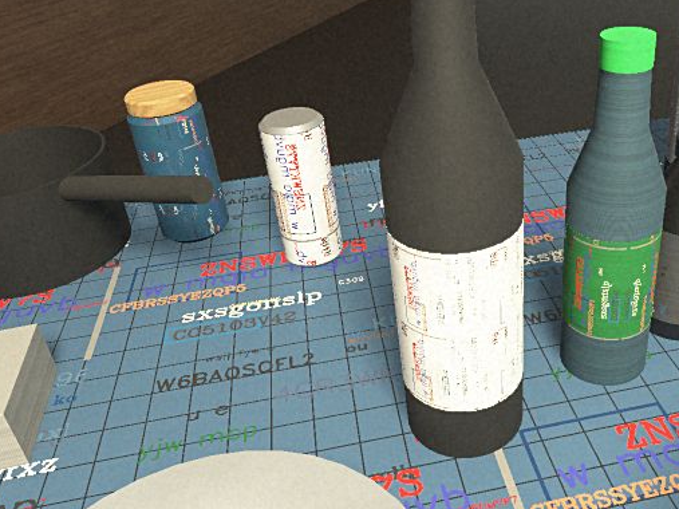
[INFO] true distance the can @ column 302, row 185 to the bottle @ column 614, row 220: 27.6 centimeters.
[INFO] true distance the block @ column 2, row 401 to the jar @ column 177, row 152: 26.2 centimeters.
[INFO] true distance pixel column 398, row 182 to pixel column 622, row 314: 18.6 centimeters.
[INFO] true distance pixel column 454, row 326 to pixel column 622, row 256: 11.7 centimeters.
